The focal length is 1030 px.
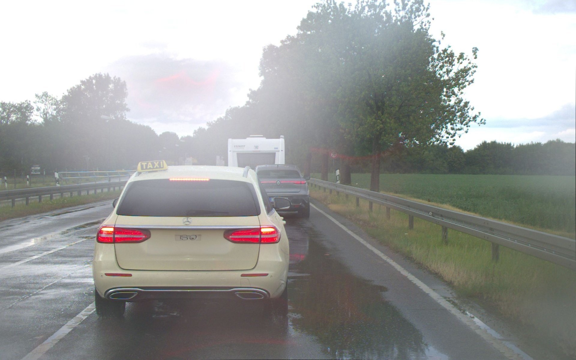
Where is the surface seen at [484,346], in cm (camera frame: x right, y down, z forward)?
(167, 142, 864)

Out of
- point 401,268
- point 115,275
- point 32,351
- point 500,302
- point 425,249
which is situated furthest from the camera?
point 425,249

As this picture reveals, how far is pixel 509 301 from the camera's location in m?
11.1

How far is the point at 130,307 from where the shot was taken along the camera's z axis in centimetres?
884

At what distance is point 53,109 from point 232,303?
84.8ft

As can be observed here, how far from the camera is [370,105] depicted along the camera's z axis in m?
59.0

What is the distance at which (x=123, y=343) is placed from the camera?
8696 millimetres

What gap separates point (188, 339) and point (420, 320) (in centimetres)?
247

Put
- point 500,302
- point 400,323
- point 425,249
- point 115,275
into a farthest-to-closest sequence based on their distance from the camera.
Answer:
point 425,249 → point 500,302 → point 400,323 → point 115,275

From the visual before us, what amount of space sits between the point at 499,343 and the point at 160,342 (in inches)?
114

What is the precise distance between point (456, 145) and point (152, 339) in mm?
45643

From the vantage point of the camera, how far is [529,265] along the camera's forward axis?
1447 centimetres

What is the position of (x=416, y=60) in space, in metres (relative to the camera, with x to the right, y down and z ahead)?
(6.59, -5.82, 51.81)

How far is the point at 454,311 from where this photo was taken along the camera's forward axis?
10.6 m

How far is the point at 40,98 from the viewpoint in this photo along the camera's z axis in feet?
109

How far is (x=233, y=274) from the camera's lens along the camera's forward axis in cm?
888

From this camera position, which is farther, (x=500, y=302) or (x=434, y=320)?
(x=500, y=302)

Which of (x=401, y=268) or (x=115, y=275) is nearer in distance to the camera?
(x=115, y=275)

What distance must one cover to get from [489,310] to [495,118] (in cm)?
4682

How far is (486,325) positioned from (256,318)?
89.0 inches

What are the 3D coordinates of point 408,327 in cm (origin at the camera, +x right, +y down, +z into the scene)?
(114, 140, 956)

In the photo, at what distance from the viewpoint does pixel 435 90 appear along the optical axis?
60173mm

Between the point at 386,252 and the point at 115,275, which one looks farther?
the point at 386,252
